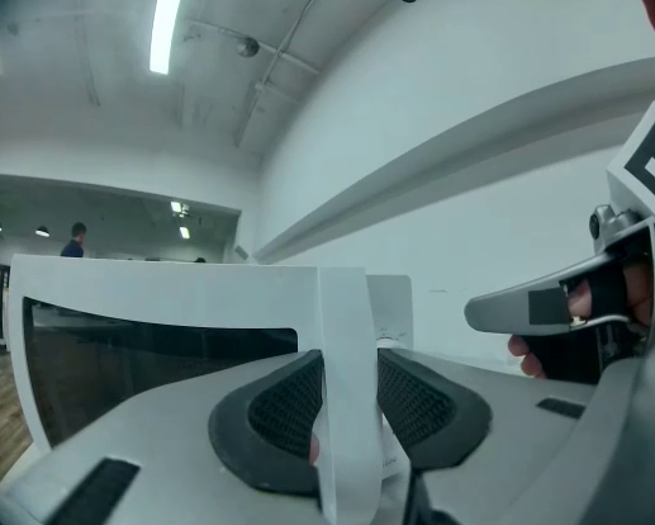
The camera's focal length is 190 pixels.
Q1. how far apart the surface at (240, 165) and the surface at (421, 292)
(in mm)
A1. 2900

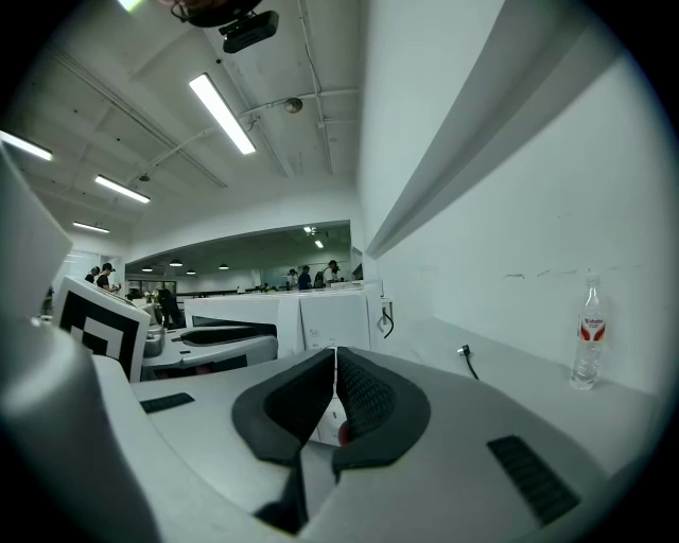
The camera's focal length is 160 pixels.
Q2. how far apart the surface at (347, 145) and the surface at (361, 231)
(in mm)
A2. 1410

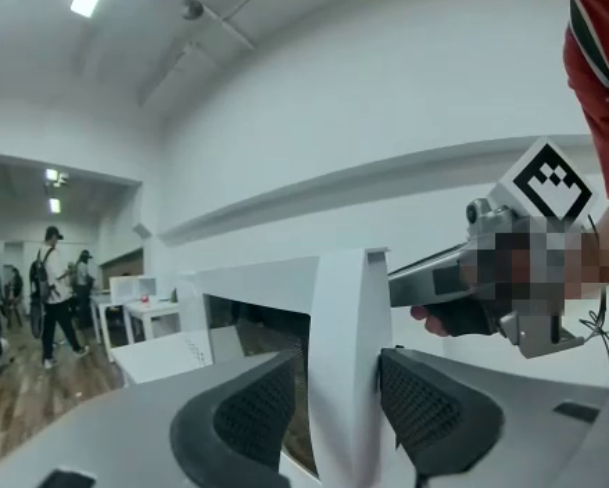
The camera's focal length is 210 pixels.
Q3. how far apart the surface at (450, 150) and the surface at (192, 167)
(in mm)
A3. 2099

